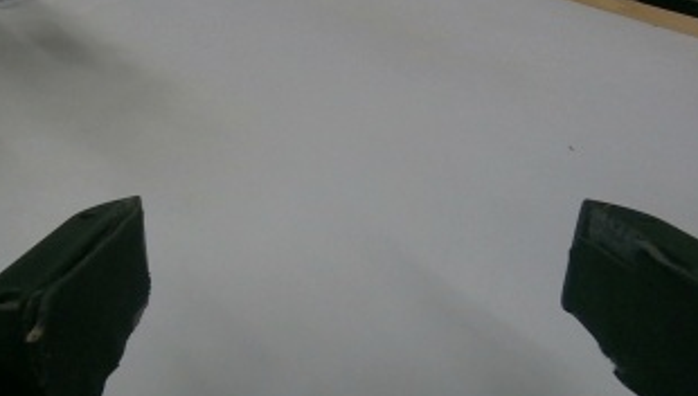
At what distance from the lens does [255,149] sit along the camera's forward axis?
228mm

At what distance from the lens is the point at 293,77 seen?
27.6cm

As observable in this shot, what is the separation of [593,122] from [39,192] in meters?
0.268

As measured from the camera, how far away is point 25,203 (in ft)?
0.629

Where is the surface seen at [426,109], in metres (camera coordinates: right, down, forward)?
(0.040, -0.047, 0.263)

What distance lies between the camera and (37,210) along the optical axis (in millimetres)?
190

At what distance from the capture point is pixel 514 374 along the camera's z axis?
0.159m

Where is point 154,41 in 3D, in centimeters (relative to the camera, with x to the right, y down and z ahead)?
(-12.1, -9.7, 29.3)

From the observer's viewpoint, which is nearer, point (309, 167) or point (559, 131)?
point (309, 167)

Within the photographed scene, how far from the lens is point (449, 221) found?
205mm

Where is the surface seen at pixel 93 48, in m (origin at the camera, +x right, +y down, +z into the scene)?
(-0.156, -0.091, 0.284)

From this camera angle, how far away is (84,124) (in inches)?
9.10

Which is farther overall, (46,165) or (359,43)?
(359,43)

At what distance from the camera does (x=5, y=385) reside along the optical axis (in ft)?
0.192

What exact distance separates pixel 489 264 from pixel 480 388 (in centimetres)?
5.1

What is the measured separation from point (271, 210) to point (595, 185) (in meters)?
0.145

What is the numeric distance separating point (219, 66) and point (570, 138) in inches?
7.59

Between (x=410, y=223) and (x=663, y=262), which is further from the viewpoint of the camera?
(x=410, y=223)

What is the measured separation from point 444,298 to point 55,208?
15.8cm

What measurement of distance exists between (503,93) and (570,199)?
84mm

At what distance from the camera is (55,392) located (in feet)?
0.198

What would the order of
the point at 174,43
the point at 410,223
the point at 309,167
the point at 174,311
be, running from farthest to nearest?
1. the point at 174,43
2. the point at 309,167
3. the point at 410,223
4. the point at 174,311

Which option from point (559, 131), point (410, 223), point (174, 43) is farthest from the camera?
point (174, 43)
